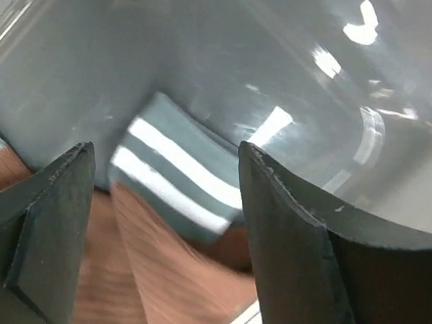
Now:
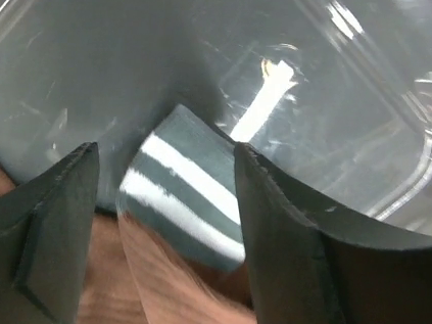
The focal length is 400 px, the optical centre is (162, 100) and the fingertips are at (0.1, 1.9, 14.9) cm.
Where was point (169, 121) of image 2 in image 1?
[151, 107]
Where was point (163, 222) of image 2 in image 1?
[149, 195]
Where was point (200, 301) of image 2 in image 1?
[183, 263]
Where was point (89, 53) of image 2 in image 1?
[86, 52]
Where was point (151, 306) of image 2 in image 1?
[140, 270]
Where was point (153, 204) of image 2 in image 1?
[140, 178]
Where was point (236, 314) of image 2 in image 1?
[213, 275]
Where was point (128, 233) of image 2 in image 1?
[119, 200]
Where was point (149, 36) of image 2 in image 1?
[135, 39]
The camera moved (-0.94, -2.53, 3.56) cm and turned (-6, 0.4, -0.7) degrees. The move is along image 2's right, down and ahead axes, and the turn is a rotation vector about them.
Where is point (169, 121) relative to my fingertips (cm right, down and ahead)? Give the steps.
Match in image 1: (151, 107)
Lens distortion: small
Without the rotation = (151, 107) rotated by (6, -0.4, 0.7) degrees = (148, 65)
Disparity in y = 65 - 121 = -56 px
Pixels from centre = 65 - 100 = -35 px
Depth = (focal length * move down - pixels from centre * move ahead) / disparity = (400 * (-2.53) - (-35) * 3.56) / (-56) = (-1012 - (-124.6)) / (-56) = -887.4 / (-56) = 15.8 cm
Right of the camera = (x - centre x) * depth / focal length = (169 - 162) * 15.8 / 400 = 0.3 cm
Down from the camera = (y - centre y) * depth / focal length = (121 - 100) * 15.8 / 400 = 0.8 cm
Offset = (right, down, depth) - fingertips = (0.3, 0.8, 15.8) - (0.1, 1.9, 14.9) = (0.2, -1.1, 0.9) cm
Between the fingers? maybe
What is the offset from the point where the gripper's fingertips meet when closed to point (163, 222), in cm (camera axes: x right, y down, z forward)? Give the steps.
Match in image 1: (149, 195)
Lens distortion: small
Without the rotation = (149, 195) rotated by (6, -0.4, 0.7) degrees = (146, 152)
Disparity in y = 152 - 222 = -70 px
Pixels from centre = 152 - 100 = 52 px
Depth = (focal length * move down - pixels from centre * move ahead) / disparity = (400 * (-2.53) - 52 * 3.56) / (-70) = (-1012 - 185.12) / (-70) = -1197.12 / (-70) = 17.1 cm
Right of the camera = (x - centre x) * depth / focal length = (163 - 162) * 17.1 / 400 = 0.0 cm
Down from the camera = (y - centre y) * depth / focal length = (222 - 100) * 17.1 / 400 = 5.2 cm
Offset = (right, down, depth) - fingertips = (0.0, 5.2, 17.1) - (0.1, 1.9, 14.9) = (-0.1, 3.3, 2.2) cm
Between the fingers? no
